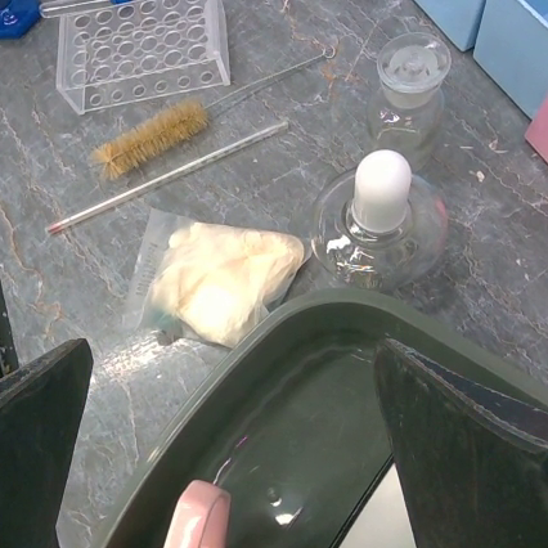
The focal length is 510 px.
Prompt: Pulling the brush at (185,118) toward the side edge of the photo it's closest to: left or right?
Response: left

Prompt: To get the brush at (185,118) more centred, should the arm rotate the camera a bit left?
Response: yes

